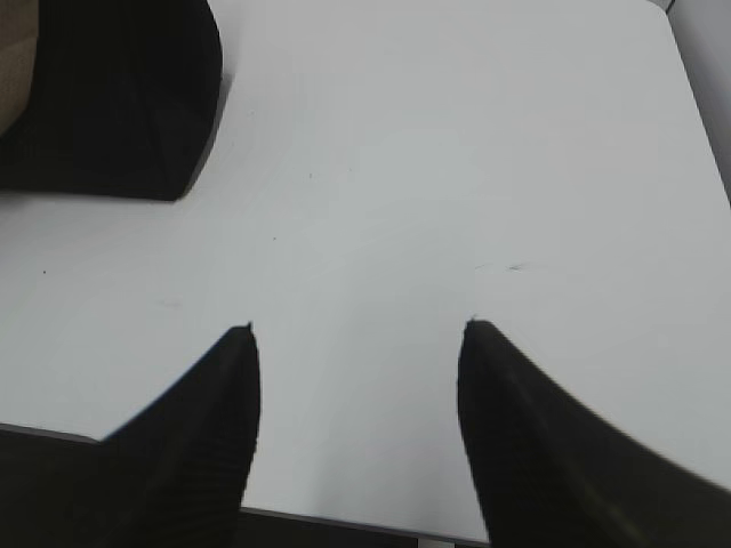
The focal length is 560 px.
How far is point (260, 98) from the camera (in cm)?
46.5
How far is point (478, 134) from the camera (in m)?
0.455
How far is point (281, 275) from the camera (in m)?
0.375
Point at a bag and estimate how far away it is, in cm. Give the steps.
Pixel: (115, 103)
Edges: (30, 91), (217, 103)
Apparent span = √((217 − 30)² + (103 − 91)²) = 187 px
True span ≈ 12.6 cm
Depth = focal length × true span ÷ apparent span = 560 × 12.6 ÷ 187 = 37.7 cm
